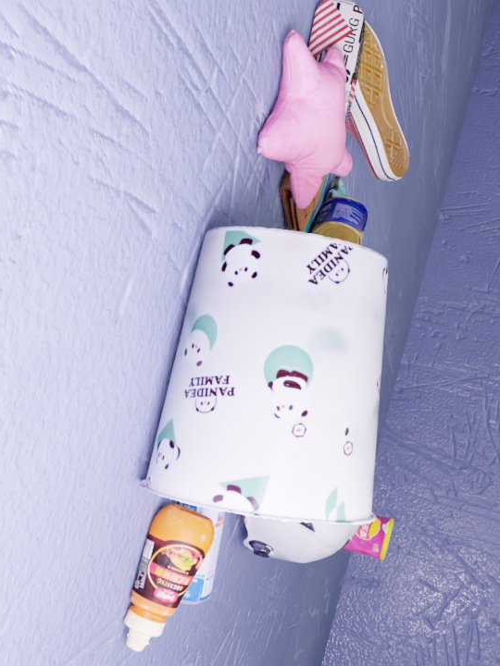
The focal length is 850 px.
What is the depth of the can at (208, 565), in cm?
96.5
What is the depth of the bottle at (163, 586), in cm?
87.5
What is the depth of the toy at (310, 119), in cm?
96.2
